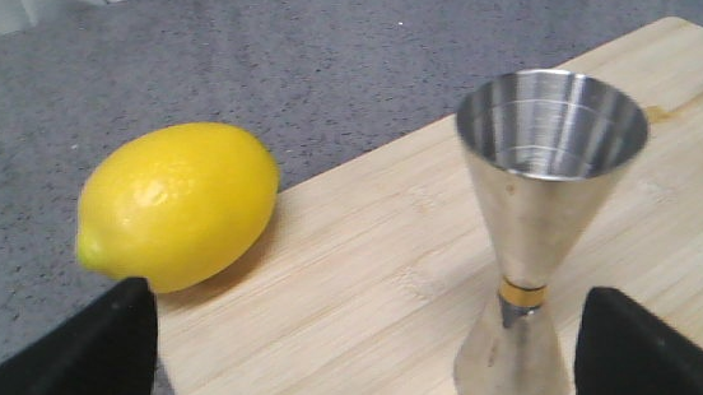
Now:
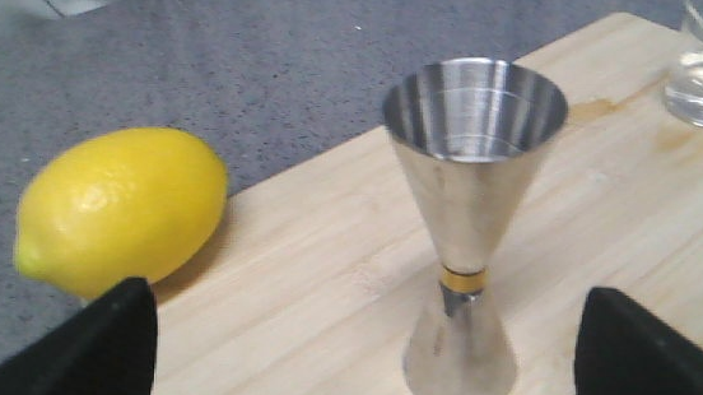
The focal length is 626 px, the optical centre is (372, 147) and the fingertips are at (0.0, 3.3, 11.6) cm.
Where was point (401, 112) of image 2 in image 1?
[473, 121]
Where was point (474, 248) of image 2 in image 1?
[539, 265]
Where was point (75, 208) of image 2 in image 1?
[137, 202]
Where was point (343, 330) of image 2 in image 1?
[393, 335]
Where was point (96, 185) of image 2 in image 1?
[157, 180]
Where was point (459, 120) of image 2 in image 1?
[529, 131]
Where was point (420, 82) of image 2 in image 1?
[495, 91]
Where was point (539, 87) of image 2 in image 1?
[619, 104]
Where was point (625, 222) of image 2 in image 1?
[678, 236]
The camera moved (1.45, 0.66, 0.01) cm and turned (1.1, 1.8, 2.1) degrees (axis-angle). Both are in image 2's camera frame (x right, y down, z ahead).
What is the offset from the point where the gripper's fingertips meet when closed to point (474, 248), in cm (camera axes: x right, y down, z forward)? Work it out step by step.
Same point in image 1: (539, 265)
Lens distortion: small
With the camera's turn undone = (539, 265) rotated by (-1.1, -1.8, -2.1) degrees = (523, 271)
Parallax in x = 523 - 474 = 49 px
Pixels from centre = 523 - 372 = 151 px
Depth = (focal length × move right - pixels from centre × move ahead) / parallax = (626 × 1.45 - 151 × 0.01) / 49 = (907.7 - 1.51) / 49 = 906.19 / 49 = 18.5 cm
Right of the camera = (x - centre x) × depth / focal length = (474 - 372) × 18.5 / 626 = 3.0 cm
Down from the camera = (y - centre y) × depth / focal length = (248 - 147) × 18.5 / 626 = 3.0 cm
Offset = (right, down, depth) - fingertips = (3.0, 3.0, 18.5) - (0.0, 3.3, 11.6) = (3.0, -0.3, 6.9) cm
Would closing now pinch that exact spot? no
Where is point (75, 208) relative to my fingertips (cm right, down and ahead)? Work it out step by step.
Same point in image 1: (137, 202)
Lens distortion: small
With the camera's turn undone = (137, 202) rotated by (-1.1, -1.8, -2.1) degrees = (116, 224)
Parallax in x = 116 - 75 = 41 px
Pixels from centre = 116 - 372 = -256 px
Depth = (focal length × move right - pixels from centre × move ahead) / parallax = (626 × 1.45 - (-256) × 0.01) / 41 = (907.7 - (-2.56)) / 41 = 910.26 / 41 = 22.2 cm
Right of the camera = (x - centre x) × depth / focal length = (75 - 372) × 22.2 / 626 = -10.5 cm
Down from the camera = (y - centre y) × depth / focal length = (208 - 147) × 22.2 / 626 = 2.2 cm
Offset = (right, down, depth) - fingertips = (-10.5, 2.2, 22.2) - (0.0, 3.3, 11.6) = (-10.5, -1.1, 10.6) cm
Would closing now pinch that exact spot? no
